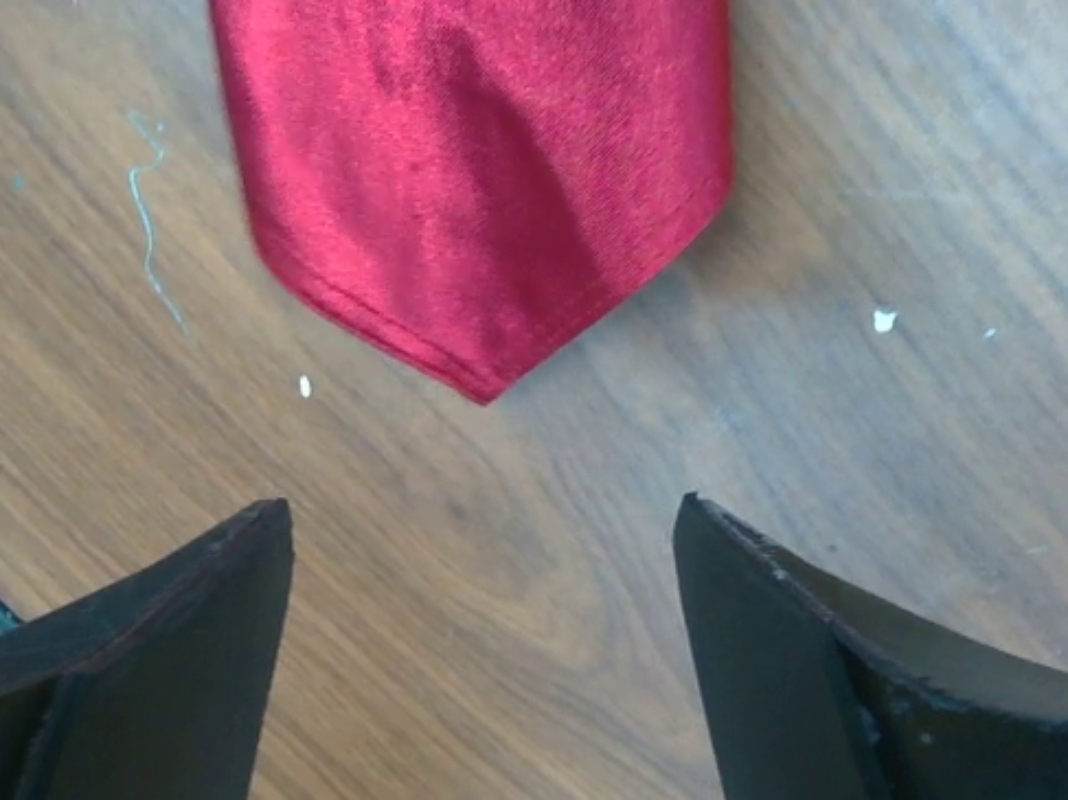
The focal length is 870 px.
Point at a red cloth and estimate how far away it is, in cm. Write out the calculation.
Pixel: (474, 64)
Edges: (235, 136), (729, 136)
Size in pixels = 729 - 235 = 494 px
True size ≈ 10.8 cm
Depth = focal length * true size / size in pixels = 870 * 10.8 / 494 = 19.0 cm
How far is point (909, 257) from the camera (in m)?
0.177
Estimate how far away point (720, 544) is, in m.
0.125
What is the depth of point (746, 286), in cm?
18.8
